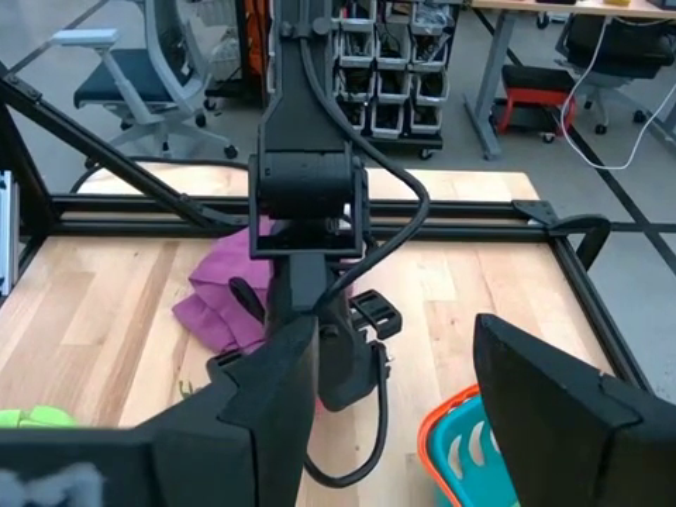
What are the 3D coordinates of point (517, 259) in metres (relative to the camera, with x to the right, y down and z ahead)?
(0.258, 0.009, 0.643)

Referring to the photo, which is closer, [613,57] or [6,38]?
[613,57]

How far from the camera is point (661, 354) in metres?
1.573

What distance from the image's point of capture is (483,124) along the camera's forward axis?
8.542 ft

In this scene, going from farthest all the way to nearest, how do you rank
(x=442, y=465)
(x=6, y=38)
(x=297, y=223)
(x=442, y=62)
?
(x=6, y=38), (x=442, y=62), (x=442, y=465), (x=297, y=223)

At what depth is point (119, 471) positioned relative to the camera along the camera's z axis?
3.5 centimetres

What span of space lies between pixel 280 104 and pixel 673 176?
288.0 centimetres

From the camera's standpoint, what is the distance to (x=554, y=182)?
2.340 metres

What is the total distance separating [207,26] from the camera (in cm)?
259.8

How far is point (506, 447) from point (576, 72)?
3027 millimetres

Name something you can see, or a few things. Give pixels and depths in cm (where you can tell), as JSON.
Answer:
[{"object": "purple cloth", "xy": [221, 289]}, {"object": "basket", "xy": [462, 440], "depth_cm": 41.6}]

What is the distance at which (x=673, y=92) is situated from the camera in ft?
9.051

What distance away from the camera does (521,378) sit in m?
0.079

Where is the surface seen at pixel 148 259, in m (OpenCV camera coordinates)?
(-0.253, 0.009, 0.616)

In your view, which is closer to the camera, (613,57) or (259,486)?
(259,486)

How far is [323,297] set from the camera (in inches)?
10.74

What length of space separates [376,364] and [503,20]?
2.529 meters

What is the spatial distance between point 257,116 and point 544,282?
2382 mm
